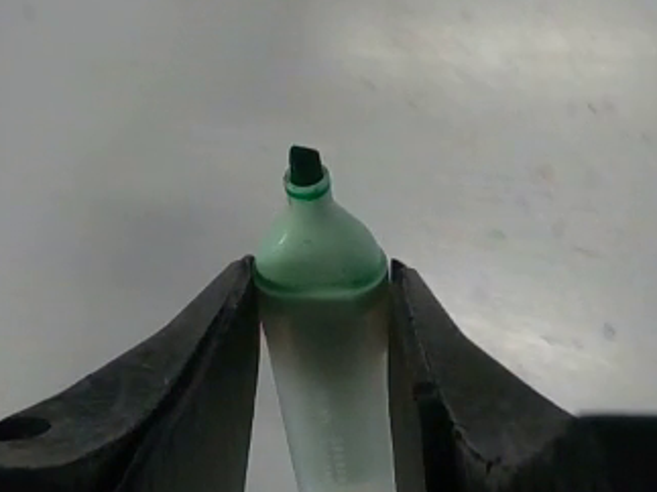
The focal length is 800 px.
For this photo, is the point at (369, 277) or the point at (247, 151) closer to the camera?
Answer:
The point at (369, 277)
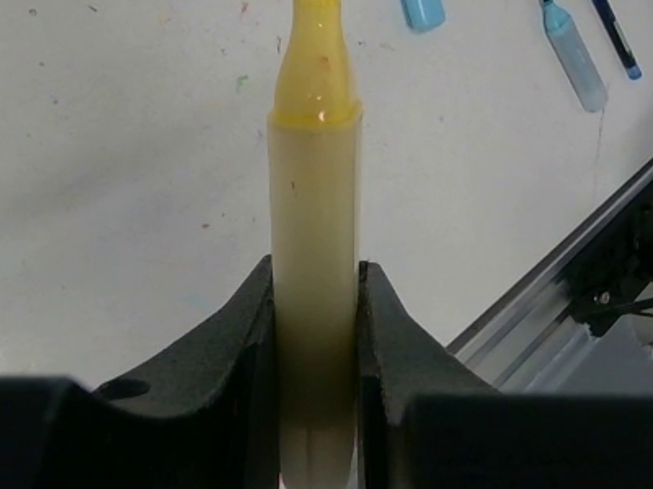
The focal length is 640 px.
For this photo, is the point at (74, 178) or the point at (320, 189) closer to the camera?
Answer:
The point at (320, 189)
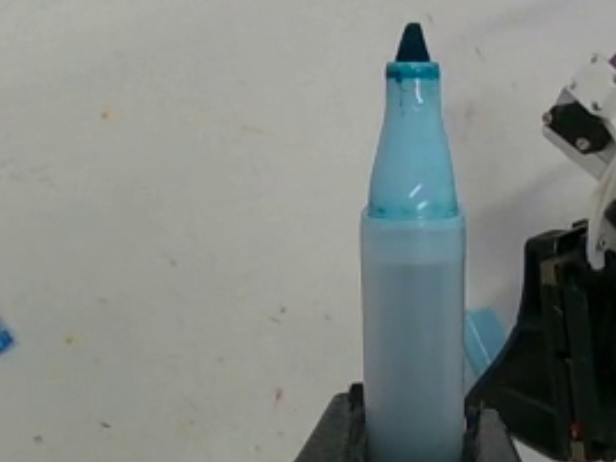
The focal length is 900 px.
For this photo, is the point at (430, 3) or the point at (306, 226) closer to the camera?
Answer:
The point at (306, 226)
